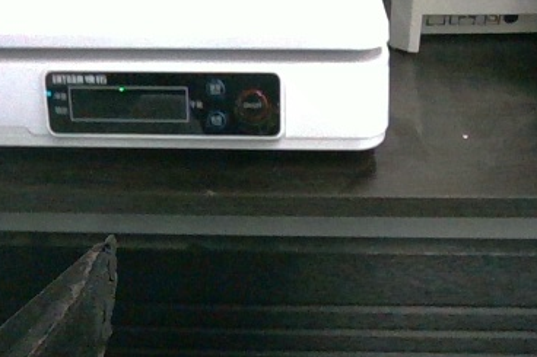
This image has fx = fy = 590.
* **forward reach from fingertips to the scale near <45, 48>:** 23.0 centimeters
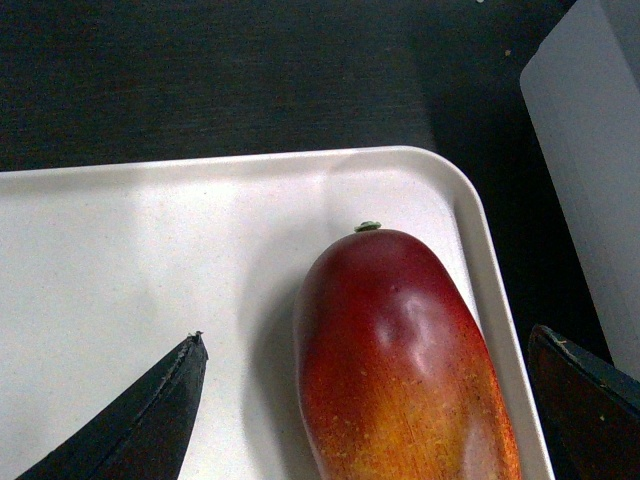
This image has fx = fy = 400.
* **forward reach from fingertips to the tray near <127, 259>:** 6.4 centimeters
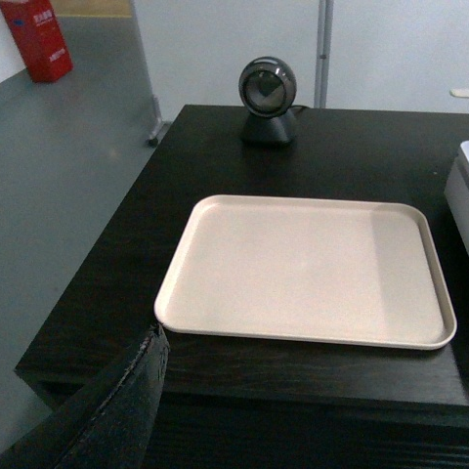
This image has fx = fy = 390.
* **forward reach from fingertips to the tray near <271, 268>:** 30.2 centimeters
